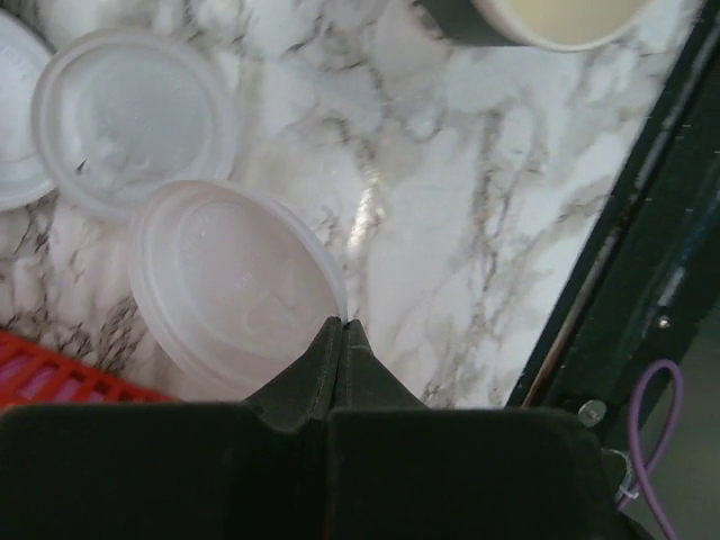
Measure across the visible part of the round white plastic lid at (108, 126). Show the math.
Physical span: about 9.5 cm
Endpoints: (39, 156), (219, 79)
Span in pixels = sqrt((219 - 39)^2 + (156 - 79)^2) = 196 px
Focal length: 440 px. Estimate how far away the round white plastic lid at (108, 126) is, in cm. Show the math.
Distance = focal length * physical span / span in pixels = 440 * 9.5 / 196 = 21.3 cm
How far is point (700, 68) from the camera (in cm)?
30.8
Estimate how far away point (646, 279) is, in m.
0.36
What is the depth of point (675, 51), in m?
0.30
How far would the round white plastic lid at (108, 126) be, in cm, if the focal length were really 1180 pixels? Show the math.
Distance = focal length * physical span / span in pixels = 1180 * 9.5 / 196 = 57.2 cm
